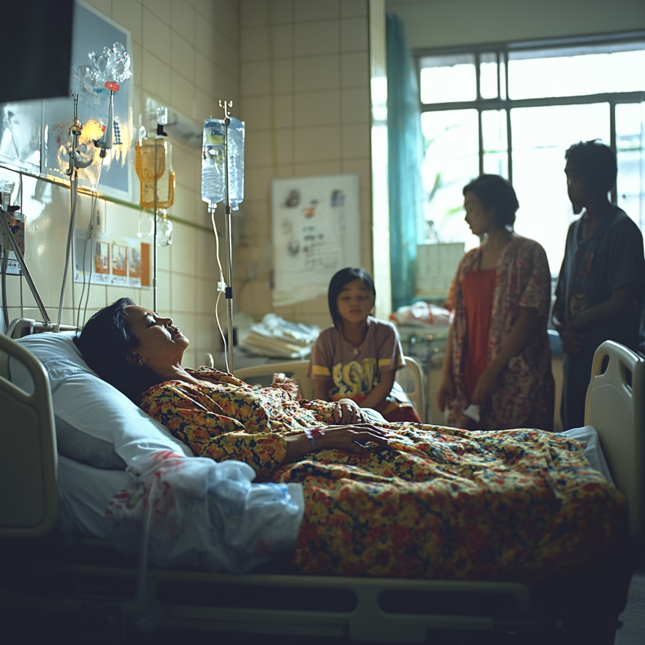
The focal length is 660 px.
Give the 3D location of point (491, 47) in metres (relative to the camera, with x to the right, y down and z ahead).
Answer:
(1.26, -2.05, 4.90)

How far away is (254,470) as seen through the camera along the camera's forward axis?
164 cm

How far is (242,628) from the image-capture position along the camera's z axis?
55.3 inches

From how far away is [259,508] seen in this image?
54.2 inches

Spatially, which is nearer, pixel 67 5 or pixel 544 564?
pixel 544 564

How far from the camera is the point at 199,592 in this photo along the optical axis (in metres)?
1.48

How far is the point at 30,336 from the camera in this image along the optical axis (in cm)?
191

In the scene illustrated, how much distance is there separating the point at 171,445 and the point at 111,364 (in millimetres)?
471

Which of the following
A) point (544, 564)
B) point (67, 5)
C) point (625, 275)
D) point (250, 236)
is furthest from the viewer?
point (250, 236)

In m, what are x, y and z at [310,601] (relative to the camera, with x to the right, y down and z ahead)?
(-0.03, 0.61, 1.44)

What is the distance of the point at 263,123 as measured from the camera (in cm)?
408

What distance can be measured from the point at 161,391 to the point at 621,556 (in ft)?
3.92

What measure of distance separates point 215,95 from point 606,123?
2.86 meters

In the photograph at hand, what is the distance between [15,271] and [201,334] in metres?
1.50

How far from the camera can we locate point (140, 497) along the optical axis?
142 centimetres

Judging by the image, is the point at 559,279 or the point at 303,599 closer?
the point at 303,599

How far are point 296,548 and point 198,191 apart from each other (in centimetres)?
254

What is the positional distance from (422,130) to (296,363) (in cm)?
278

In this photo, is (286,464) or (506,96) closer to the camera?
(286,464)

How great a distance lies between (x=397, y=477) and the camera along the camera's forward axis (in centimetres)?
158

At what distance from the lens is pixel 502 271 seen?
9.07 ft

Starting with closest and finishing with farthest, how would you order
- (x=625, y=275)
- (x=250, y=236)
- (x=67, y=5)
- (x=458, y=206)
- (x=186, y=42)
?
(x=67, y=5) → (x=625, y=275) → (x=186, y=42) → (x=250, y=236) → (x=458, y=206)

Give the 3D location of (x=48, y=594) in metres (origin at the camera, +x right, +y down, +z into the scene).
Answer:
(-0.63, 0.63, 1.52)
